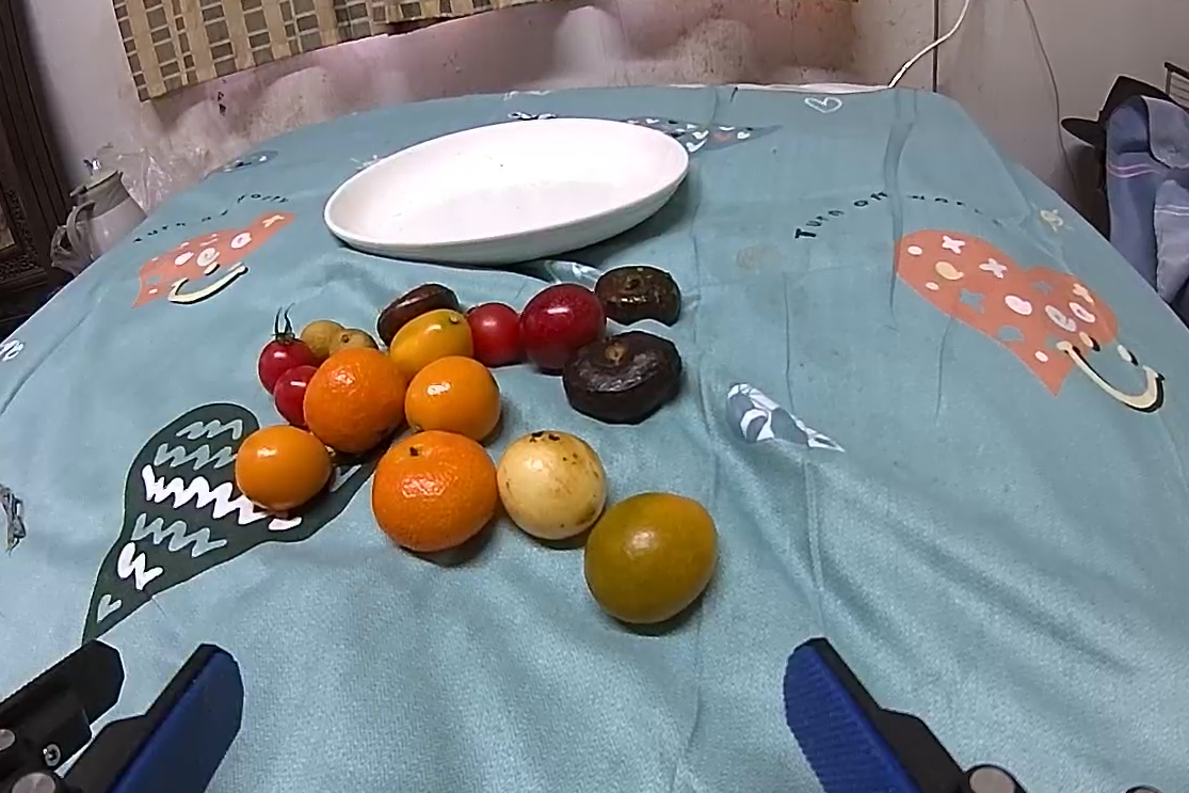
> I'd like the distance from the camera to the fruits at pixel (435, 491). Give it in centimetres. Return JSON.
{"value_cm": 21}
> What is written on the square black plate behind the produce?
The plate is actually white and oval, and no writing can be seen on it.
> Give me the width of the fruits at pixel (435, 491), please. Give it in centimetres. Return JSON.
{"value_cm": 4}
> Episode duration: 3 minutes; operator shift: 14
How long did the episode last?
The episode lasted 3 minutes.
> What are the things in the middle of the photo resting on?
A patterned blue-green cloth
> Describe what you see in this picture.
A group of small round fruits and similar produce in orange, yellow, red, green and dark brown lies in front of an empty dish. Two dark gripper fingers with blue pads reach in from the bottom corners. A patterned curtain hangs at the top left, and some clothing is visible at the right edge.
